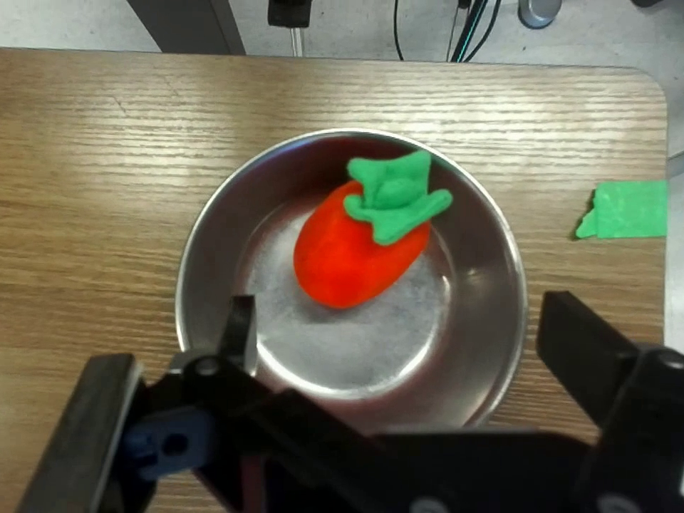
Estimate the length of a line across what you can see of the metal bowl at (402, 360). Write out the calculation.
Actual size ≈ 12.1 cm
Edges: (207, 203), (522, 347)
Apparent size = sqrt((522 - 207)^2 + (347 - 203)^2) = 346 px
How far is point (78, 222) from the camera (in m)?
0.238
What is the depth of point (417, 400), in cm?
21.0
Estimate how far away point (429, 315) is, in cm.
22.5
